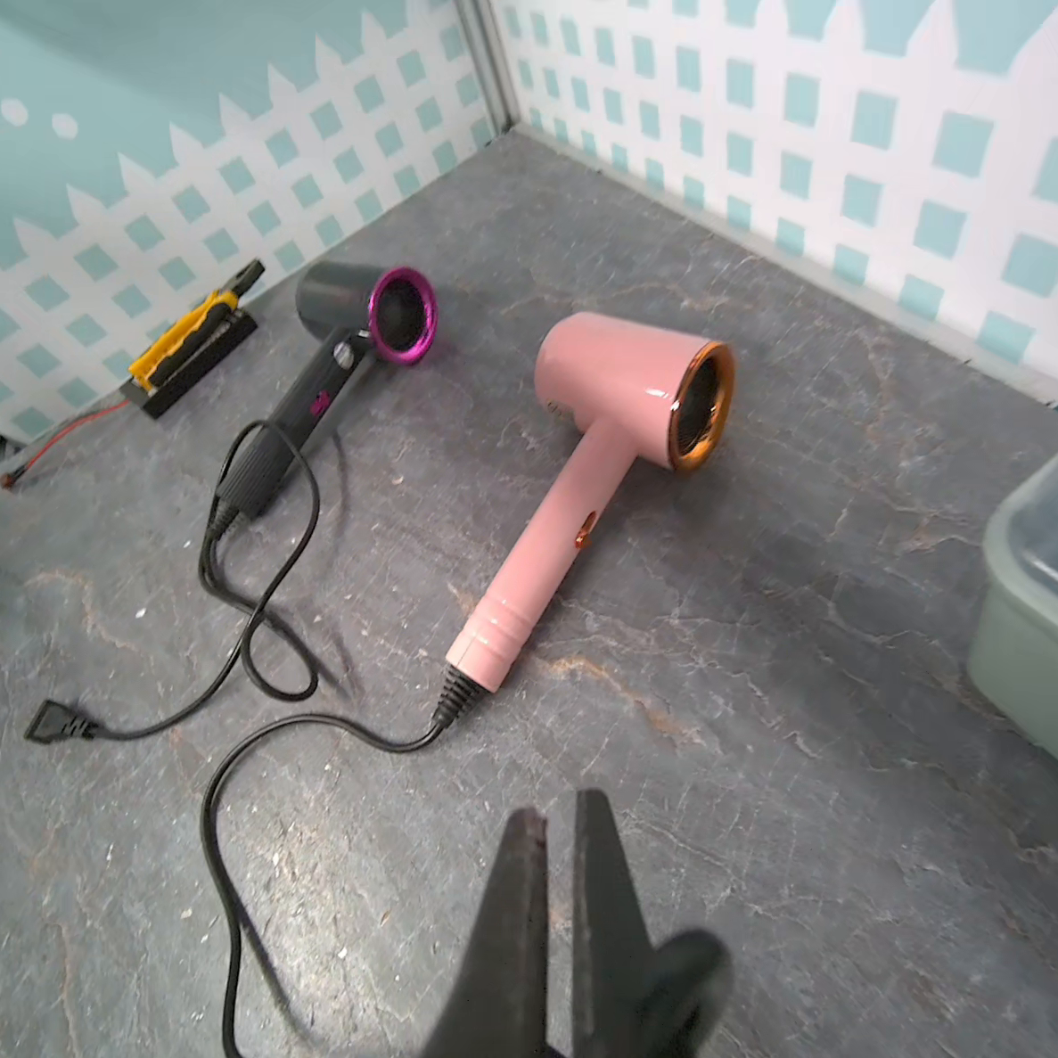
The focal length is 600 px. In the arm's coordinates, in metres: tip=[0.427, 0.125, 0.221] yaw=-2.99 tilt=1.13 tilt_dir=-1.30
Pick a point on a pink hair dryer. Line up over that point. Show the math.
Pink hair dryer: pixel (643, 383)
Going straight down, the gripper lands at: (666, 950)
Gap right in the picture ≈ 0.022 m (measured parallel to the ground, though from here the point appears left of the landing spot)
Gap up in the picture ≈ 0.248 m
Picture right, in the arm's axes = (cos(yaw), sin(yaw)) = (cos(-2.99), sin(-2.99)) = (-0.989, -0.151)
Picture up, in the arm's axes = (-sin(yaw), cos(yaw)) = (0.151, -0.989)
Move = gap right × picture right + gap up × picture up = 0.022 × (-0.989, -0.151) + 0.248 × (0.151, -0.989) = (0.016, -0.249) m
Goal = tip + move = (0.427, 0.125) + (0.016, -0.249) = (0.443, -0.124) m
Distance to move = √(0.016² + (-0.249)²) = 0.250 m
Lined up before moving (within 0.02 m)? 0.250 ≥ 0.02, so no
